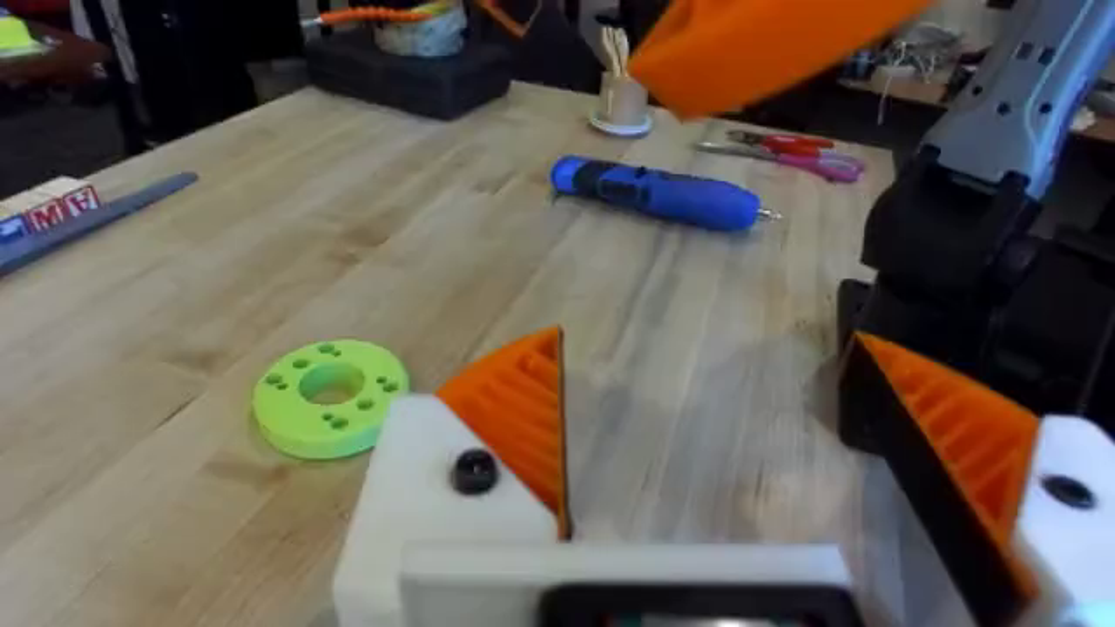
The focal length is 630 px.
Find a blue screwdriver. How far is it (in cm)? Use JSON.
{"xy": [706, 202], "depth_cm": 59.1}
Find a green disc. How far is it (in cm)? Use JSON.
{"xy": [323, 394], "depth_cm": 39.4}
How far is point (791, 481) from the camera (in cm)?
37.1
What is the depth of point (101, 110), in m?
3.05
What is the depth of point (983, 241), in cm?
35.0
